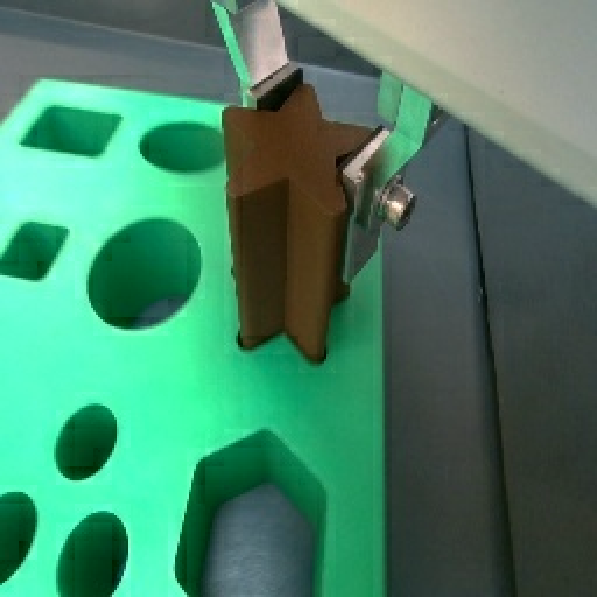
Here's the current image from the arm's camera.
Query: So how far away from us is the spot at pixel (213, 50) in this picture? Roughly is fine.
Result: about 37cm
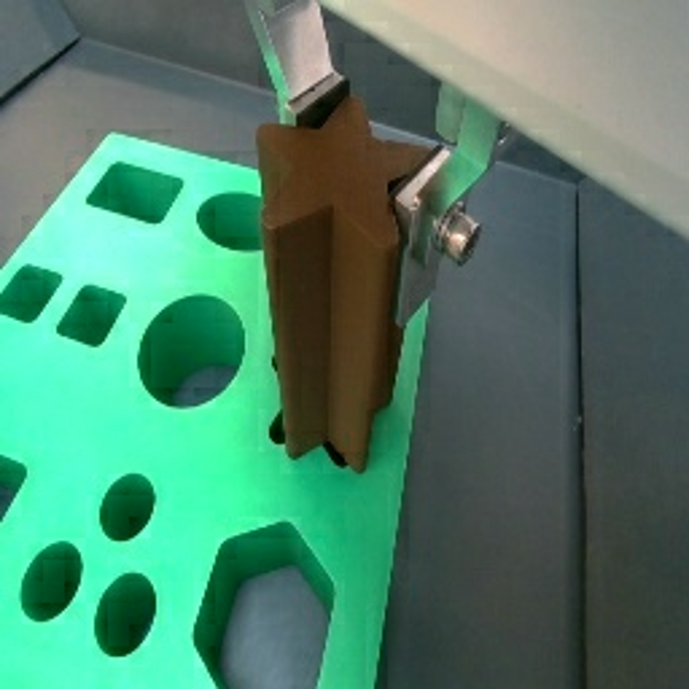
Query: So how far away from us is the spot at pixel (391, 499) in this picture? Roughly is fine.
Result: about 18cm
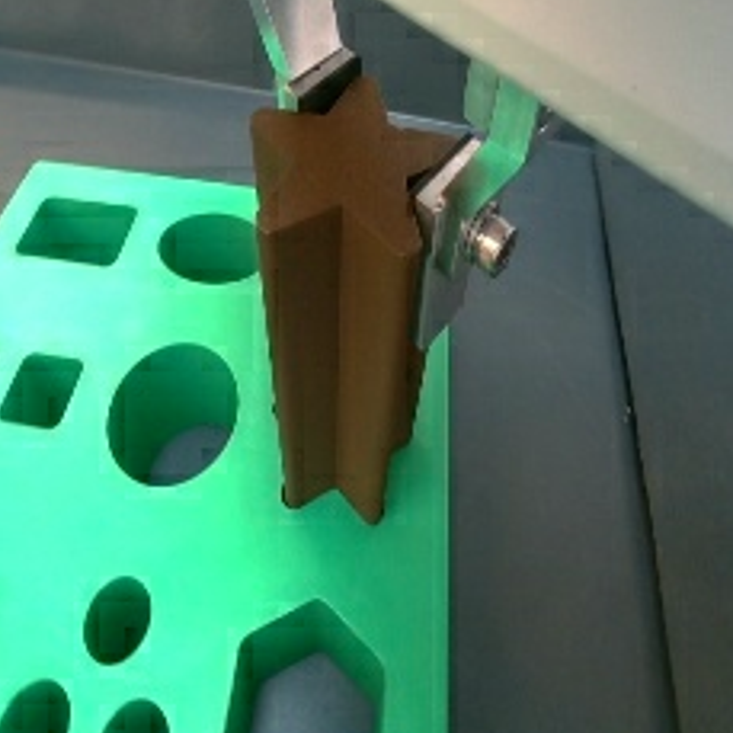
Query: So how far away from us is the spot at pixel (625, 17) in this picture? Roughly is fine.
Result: about 6cm
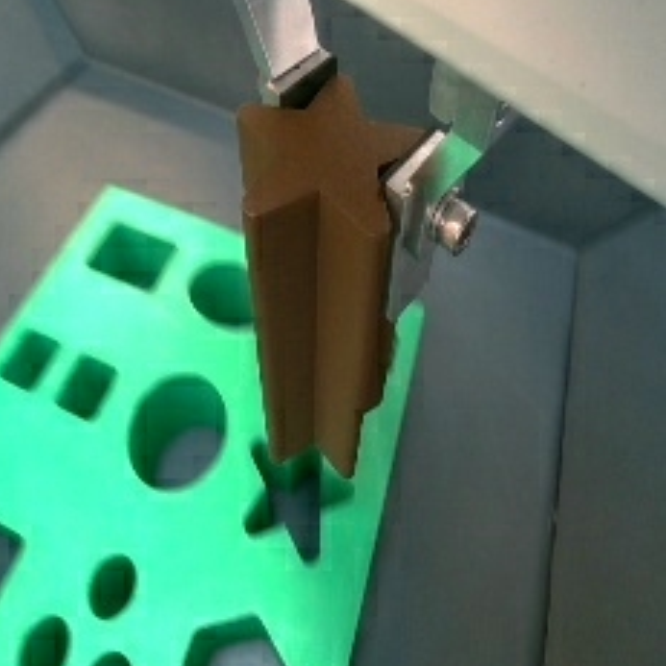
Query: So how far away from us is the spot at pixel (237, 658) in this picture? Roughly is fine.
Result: about 23cm
